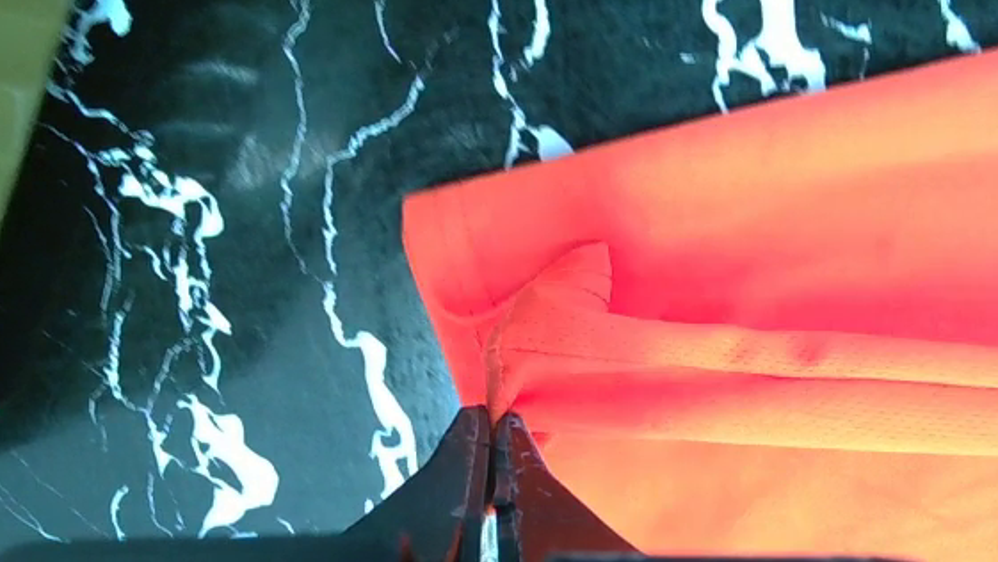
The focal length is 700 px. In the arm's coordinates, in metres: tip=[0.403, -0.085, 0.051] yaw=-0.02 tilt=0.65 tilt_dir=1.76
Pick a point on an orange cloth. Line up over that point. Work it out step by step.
Orange cloth: at (772, 328)
Where the gripper would land: (520, 382)
Error right in the image ≈ 0.061 m
Error up in the image ≈ 0.021 m
Image right, in the arm's axes = (cos(yaw), sin(yaw)) = (cos(-0.02), sin(-0.02)) = (1.000, -0.020)
Image up, in the arm's axes = (-sin(yaw), cos(yaw)) = (0.020, 1.000)
Move = error right × image right + error up × image up = 0.061 × (1.000, -0.020) + 0.021 × (0.020, 1.000) = (0.061, 0.020) m
New position = tip + move = (0.403, -0.085) + (0.061, 0.020) = (0.464, -0.065) m
Distance to move = √(0.061² + 0.020²) = 0.064 m
Lined up already (within 0.02 m)? 0.064 ≥ 0.02, so no
